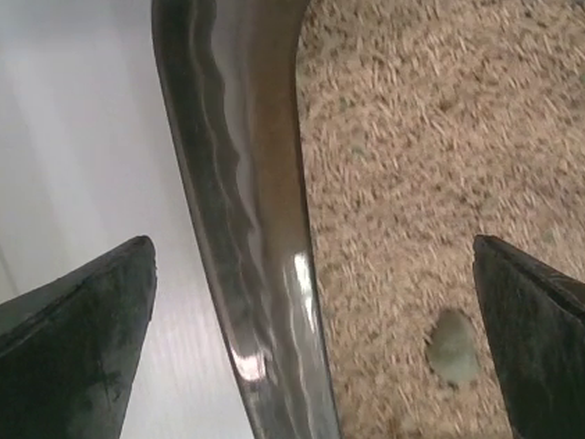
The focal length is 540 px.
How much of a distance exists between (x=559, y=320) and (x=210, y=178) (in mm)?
105

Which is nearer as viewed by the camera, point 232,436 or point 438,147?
point 438,147

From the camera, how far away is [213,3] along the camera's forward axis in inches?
5.90

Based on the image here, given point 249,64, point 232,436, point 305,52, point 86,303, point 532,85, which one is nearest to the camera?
point 86,303

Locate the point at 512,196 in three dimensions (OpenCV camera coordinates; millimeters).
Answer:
(96, -10, 232)

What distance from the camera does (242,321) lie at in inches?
7.02

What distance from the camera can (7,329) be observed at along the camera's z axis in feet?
0.297

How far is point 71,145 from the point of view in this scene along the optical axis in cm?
21.8

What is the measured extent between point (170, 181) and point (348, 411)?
131mm

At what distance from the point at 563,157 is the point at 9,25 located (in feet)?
0.754

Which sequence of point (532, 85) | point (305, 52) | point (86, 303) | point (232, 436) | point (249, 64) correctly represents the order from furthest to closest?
point (232, 436) → point (532, 85) → point (305, 52) → point (249, 64) → point (86, 303)

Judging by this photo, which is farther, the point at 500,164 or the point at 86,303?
the point at 500,164

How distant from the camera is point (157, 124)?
219 mm

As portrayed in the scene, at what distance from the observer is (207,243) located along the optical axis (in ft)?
0.558

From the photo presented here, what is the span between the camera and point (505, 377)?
4.94 inches

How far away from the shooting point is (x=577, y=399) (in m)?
0.089

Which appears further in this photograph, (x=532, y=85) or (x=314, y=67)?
(x=532, y=85)

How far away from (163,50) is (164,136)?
0.235 feet

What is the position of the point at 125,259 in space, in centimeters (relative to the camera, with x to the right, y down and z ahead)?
(-4.0, 0.9, 13.2)

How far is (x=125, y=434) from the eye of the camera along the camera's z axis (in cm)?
26.7

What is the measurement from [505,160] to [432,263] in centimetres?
5.4

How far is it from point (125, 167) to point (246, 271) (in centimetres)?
8.3

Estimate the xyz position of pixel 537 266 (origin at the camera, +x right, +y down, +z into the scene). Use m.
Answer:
(0.054, 0.010, 0.117)
